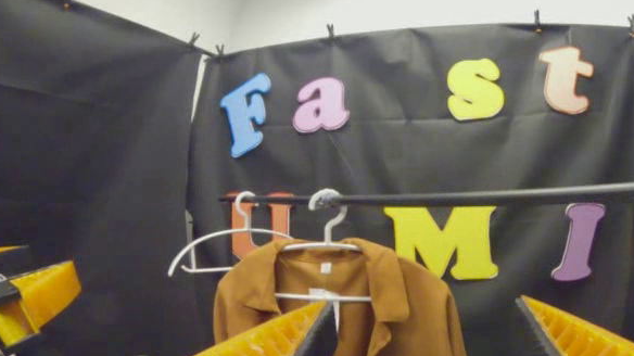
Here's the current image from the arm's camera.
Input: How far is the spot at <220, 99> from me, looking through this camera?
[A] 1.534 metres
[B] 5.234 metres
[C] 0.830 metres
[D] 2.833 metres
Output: A
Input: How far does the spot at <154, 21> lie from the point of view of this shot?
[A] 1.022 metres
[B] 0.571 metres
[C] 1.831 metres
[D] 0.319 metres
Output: C
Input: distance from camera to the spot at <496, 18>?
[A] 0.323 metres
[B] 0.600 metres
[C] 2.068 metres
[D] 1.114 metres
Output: D
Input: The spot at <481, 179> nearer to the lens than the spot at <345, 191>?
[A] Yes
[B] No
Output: A
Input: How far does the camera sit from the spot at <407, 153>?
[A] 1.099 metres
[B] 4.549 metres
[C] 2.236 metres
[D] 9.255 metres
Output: A
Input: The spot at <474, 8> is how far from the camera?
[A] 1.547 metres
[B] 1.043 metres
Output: A
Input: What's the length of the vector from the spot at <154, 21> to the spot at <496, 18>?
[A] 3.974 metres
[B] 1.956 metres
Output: B
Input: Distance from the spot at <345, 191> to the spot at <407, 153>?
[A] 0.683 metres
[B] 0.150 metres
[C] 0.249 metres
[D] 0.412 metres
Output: C
